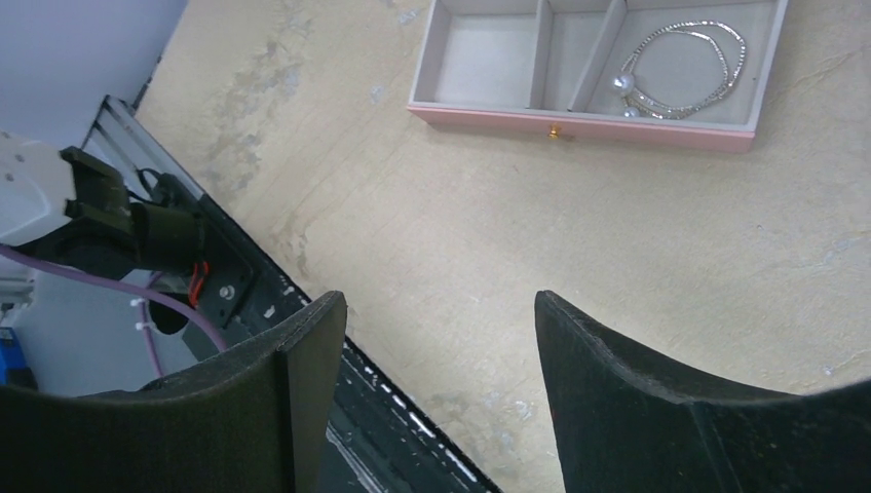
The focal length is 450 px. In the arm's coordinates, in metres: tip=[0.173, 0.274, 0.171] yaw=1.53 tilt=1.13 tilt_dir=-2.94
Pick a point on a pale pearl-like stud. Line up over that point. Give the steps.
Pale pearl-like stud: pixel (625, 81)
Going straight down, the gripper lands at: (555, 315)
Offset right in the image ≈ 0.054 m
Offset up in the image ≈ 0.142 m
Image right, in the arm's axes = (cos(yaw), sin(yaw)) = (cos(1.53), sin(1.53)) = (0.041, 0.999)
Image up, in the arm's axes = (-sin(yaw), cos(yaw)) = (-0.999, 0.041)
Move = offset right × image right + offset up × image up = 0.054 × (0.041, 0.999) + 0.142 × (-0.999, 0.041) = (-0.140, 0.060) m
Goal = tip + move = (0.173, 0.274) + (-0.140, 0.060) = (0.033, 0.334) m
Length of the move = √((-0.140)² + 0.060²) = 0.152 m
Lined up before moving (within 0.02 m)? 0.152 ≥ 0.02, so no
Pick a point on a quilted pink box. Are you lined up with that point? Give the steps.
Quilted pink box: pixel (521, 57)
Going straight down, the gripper lands at: (555, 315)
Offset right in the image ≈ -0.014 m
Offset up in the image ≈ 0.185 m
Image right, in the arm's axes = (cos(yaw), sin(yaw)) = (cos(1.53), sin(1.53)) = (0.041, 0.999)
Image up, in the arm's axes = (-sin(yaw), cos(yaw)) = (-0.999, 0.041)
Move = offset right × image right + offset up × image up = -0.014 × (0.041, 0.999) + 0.185 × (-0.999, 0.041) = (-0.185, -0.006) m
Goal = tip + move = (0.173, 0.274) + (-0.185, -0.006) = (-0.012, 0.268) m
Length of the move = √((-0.185)² + (-0.006)²) = 0.185 m
Lined up (within 0.02 m)? 0.185 ≥ 0.02, so no
